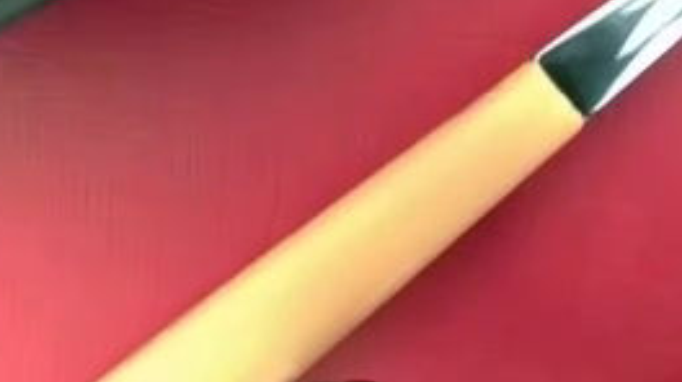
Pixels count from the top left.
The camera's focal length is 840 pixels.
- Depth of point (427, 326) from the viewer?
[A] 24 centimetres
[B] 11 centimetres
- B
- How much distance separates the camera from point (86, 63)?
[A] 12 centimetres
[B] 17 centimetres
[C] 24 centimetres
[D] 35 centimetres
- A
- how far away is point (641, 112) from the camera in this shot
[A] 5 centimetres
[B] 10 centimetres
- B
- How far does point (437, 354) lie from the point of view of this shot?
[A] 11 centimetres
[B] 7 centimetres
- A
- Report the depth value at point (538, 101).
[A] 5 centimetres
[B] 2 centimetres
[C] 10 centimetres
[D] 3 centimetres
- C
